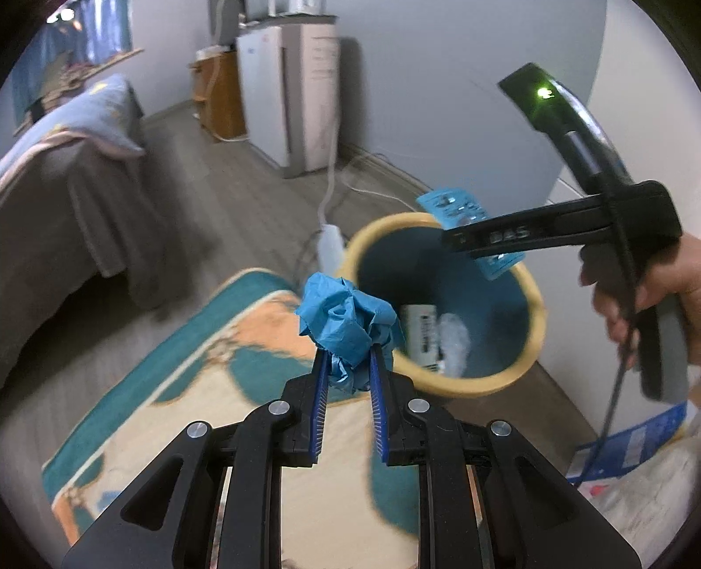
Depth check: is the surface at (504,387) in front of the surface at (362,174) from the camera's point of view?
Yes

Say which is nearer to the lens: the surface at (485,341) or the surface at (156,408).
The surface at (156,408)

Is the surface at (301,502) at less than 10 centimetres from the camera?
No

